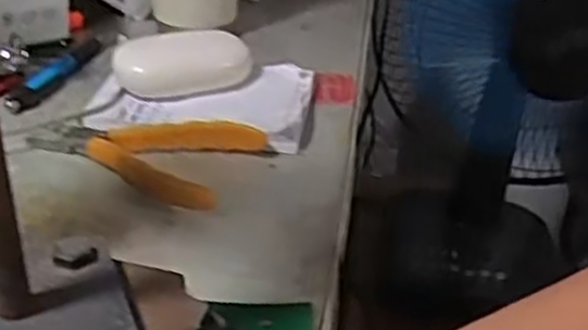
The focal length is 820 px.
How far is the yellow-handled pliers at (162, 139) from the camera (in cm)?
50.5
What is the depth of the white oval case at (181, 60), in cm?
58.1
